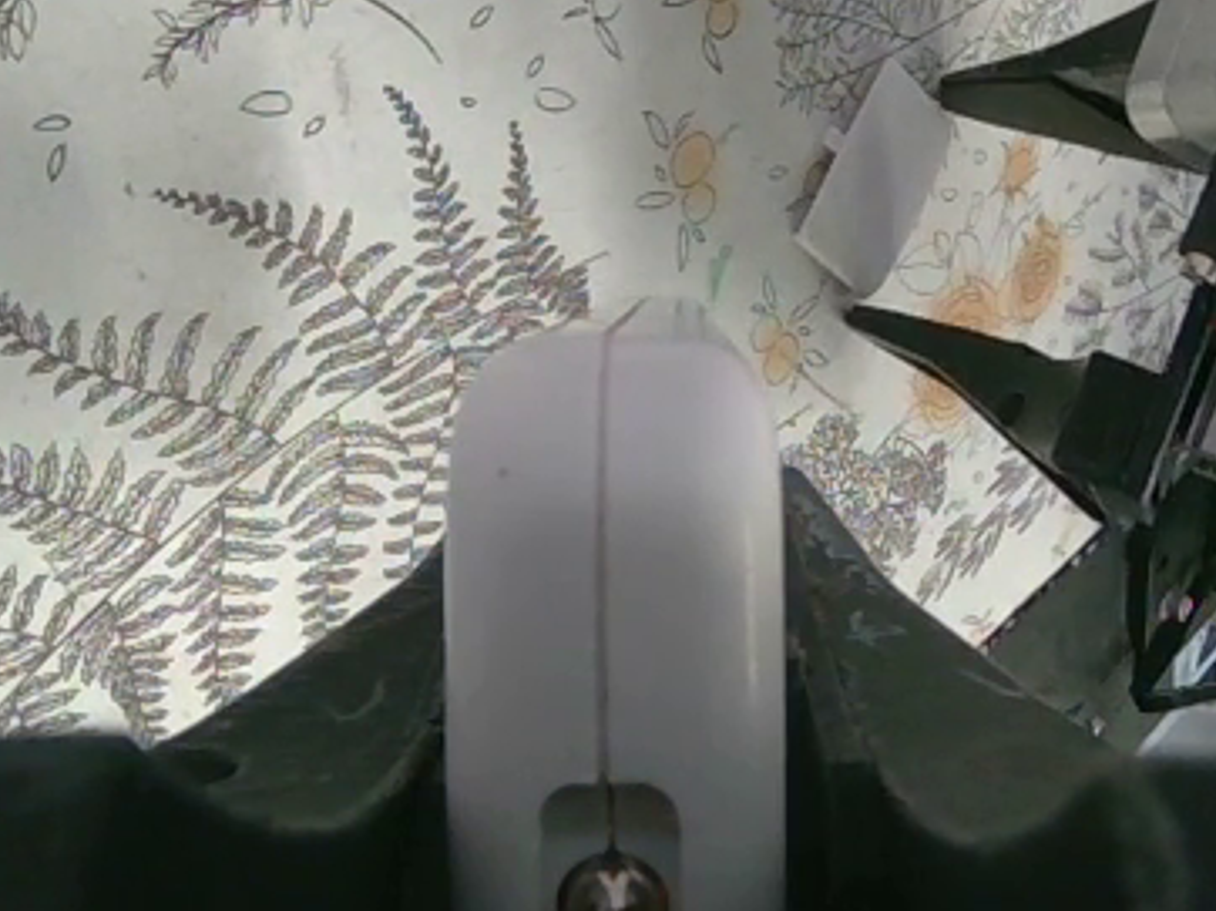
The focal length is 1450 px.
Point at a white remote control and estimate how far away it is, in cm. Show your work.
Pixel: (616, 603)
Edge pixels: (445, 706), (784, 701)
Apparent span = √((784 − 445)² + (706 − 701)²) = 339 px
Real span ≈ 1.6 cm
Depth = focal length × real span ÷ apparent span = 1450 × 1.6 ÷ 339 = 6.8 cm
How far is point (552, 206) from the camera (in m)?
0.273
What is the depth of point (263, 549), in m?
0.243
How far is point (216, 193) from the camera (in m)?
0.221
